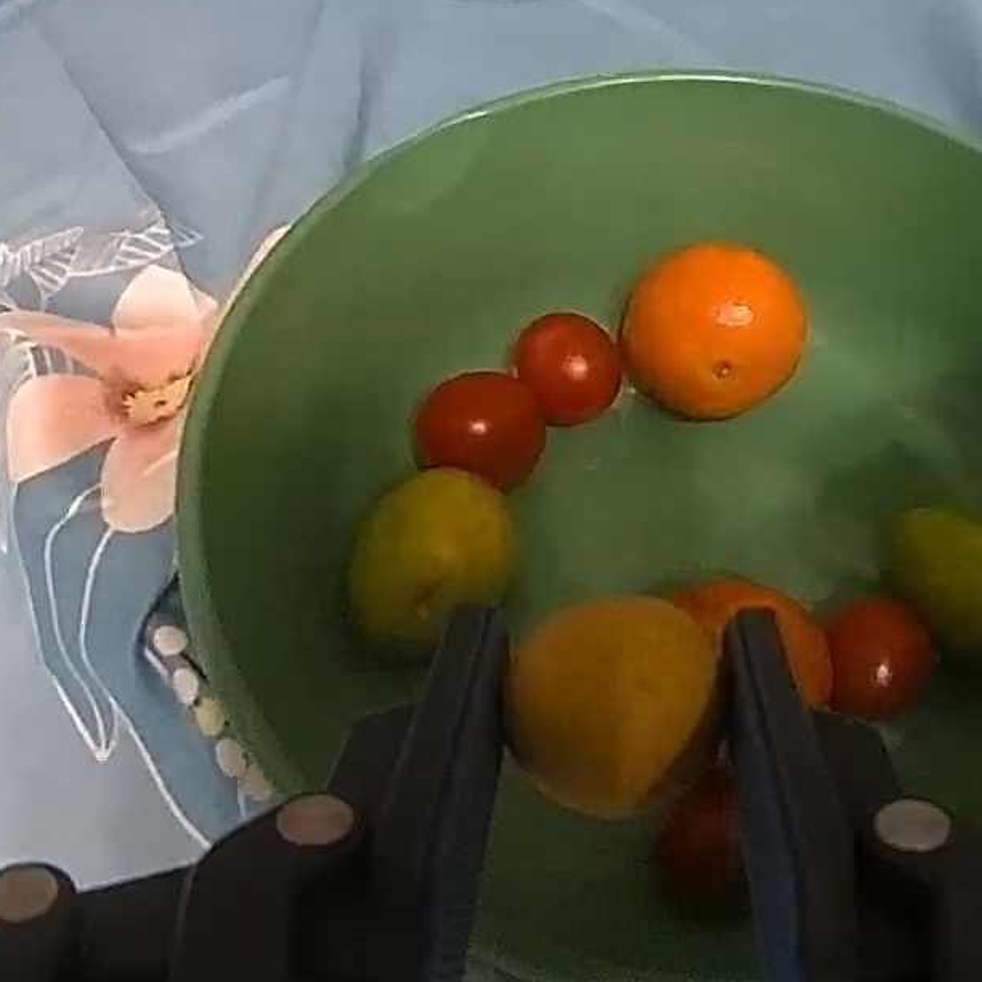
Prompt: If the green fruit located at column 440, row 539 were perfectly sharp in this shot, would any blur on the brownish-yellow fruit located at column 608, row 684 come from it being in front of the focus or behind the focus?
Response: in front of the focus

Prompt: In a mirrored copy of this image, which would be further right, the green fruit located at column 440, row 539 or the brownish-yellow fruit located at column 608, row 684?
Response: the green fruit

Prompt: If the brownish-yellow fruit located at column 608, row 684 were turned to face toward the green fruit located at column 440, row 539, which way would it face in the image, right or left?
Response: left

